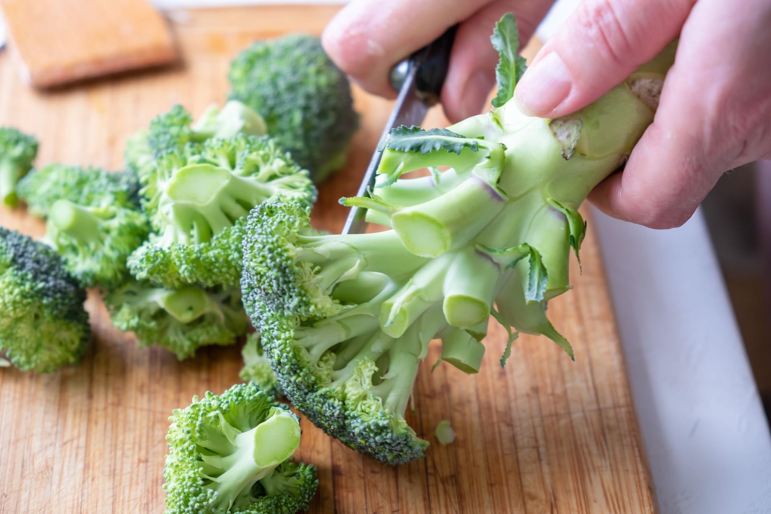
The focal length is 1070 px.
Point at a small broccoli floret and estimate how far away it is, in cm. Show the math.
Position in the image: (211, 208)
Edge pixels: (137, 277), (276, 146)
Size in the image = √((276 − 137)² + (277 − 146)²) = 191 px
Real size ≈ 6.2 cm
Depth = focal length × real size ÷ size in the image = 1070 × 6.2 ÷ 191 = 34.7 cm
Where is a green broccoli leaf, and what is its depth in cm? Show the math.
Position in the image: (507, 58)
Edge pixels: (505, 103), (508, 12)
Size in the image = √((508 − 505)² + (103 − 12)²) = 91 px
Real size ≈ 2.8 cm
Depth = focal length × real size ÷ size in the image = 1070 × 2.8 ÷ 91 = 32.9 cm
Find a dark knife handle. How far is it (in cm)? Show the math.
Position in the image: (427, 67)
Edge pixels: (398, 90), (457, 25)
Size in the image = √((457 − 398)² + (90 − 25)²) = 88 px
Real size ≈ 3.3 cm
Depth = focal length × real size ÷ size in the image = 1070 × 3.3 ÷ 88 = 40.1 cm
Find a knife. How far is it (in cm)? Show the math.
Position in the image: (407, 106)
Edge pixels: (344, 233), (452, 26)
Size in the image = √((452 − 344)² + (233 − 26)²) = 233 px
Real size ≈ 8.7 cm
Depth = focal length × real size ÷ size in the image = 1070 × 8.7 ÷ 233 = 40.0 cm
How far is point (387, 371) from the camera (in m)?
0.330
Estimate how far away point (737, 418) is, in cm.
37.3
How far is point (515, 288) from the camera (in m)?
0.328
